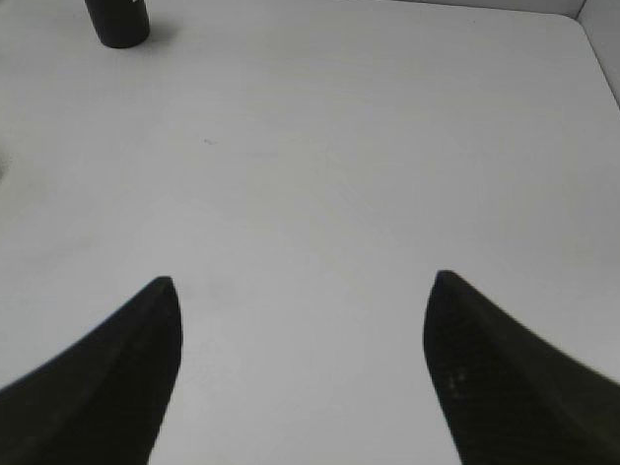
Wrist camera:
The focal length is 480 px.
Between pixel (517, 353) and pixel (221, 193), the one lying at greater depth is pixel (221, 193).
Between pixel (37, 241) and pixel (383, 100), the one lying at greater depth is pixel (383, 100).
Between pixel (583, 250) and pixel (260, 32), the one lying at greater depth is pixel (260, 32).
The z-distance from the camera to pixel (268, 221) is 40 cm.
